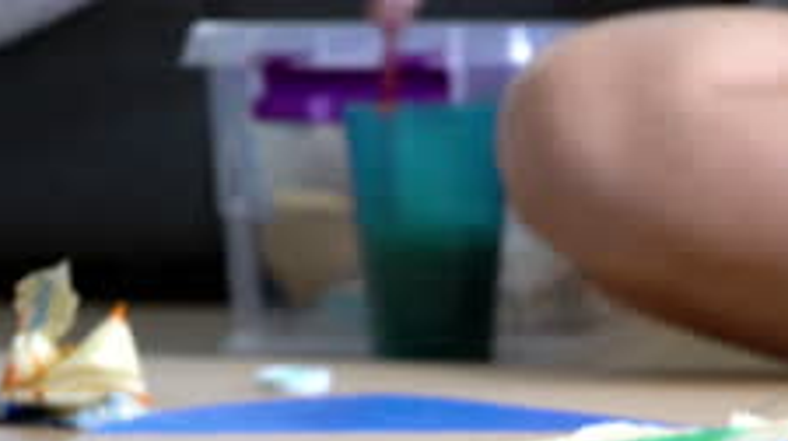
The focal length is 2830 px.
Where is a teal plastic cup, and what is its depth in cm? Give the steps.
Position in the image: (429, 225)
Edge pixels: (418, 106), (439, 358)
Apparent span = sqrt((439 - 418)^2 + (358 - 106)^2) = 253 px
Actual span: about 13.7 cm
Distance from the camera = focal length * actual span / apparent span = 2830 * 13.7 / 253 = 153.2 cm
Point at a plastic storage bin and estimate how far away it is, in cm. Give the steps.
Position in the image: (309, 155)
Edge pixels: (225, 344), (425, 22)
Apparent span = sqrt((425 - 225)^2 + (344 - 22)^2) = 379 px
Actual span: about 22.2 cm
Distance from the camera = focal length * actual span / apparent span = 2830 * 22.2 / 379 = 165.8 cm
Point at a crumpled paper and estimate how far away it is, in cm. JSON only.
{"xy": [61, 365], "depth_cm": 120.0}
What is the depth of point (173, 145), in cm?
182.6
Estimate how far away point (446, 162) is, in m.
1.524
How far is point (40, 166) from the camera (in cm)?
183.3
